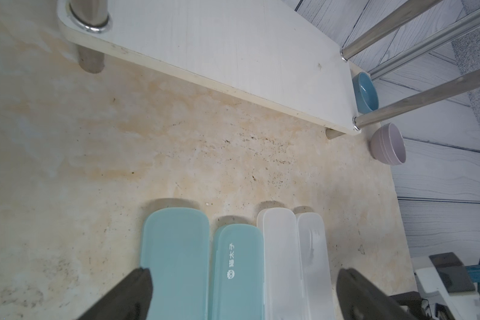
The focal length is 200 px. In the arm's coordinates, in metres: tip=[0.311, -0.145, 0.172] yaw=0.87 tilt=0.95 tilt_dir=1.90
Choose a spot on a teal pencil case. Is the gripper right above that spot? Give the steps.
Teal pencil case: pixel (236, 295)
Going straight down, the gripper lands at: (156, 250)
Gap right in the image ≈ 0.098 m
Gap up in the image ≈ -0.052 m
Image right, in the arm's axes = (cos(yaw), sin(yaw)) = (cos(0.87), sin(0.87)) = (0.645, 0.764)
Image up, in the arm's axes = (-sin(yaw), cos(yaw)) = (-0.764, 0.645)
Move = gap right × image right + gap up × image up = 0.098 × (0.645, 0.764) + (-0.052) × (-0.764, 0.645) = (0.103, 0.041) m
Target = tip + move = (0.311, -0.145) + (0.103, 0.041) = (0.414, -0.104) m
Distance to move = √(0.103² + 0.041²) = 0.111 m
Lined up (within 0.02 m)? 0.111 ≥ 0.02, so no
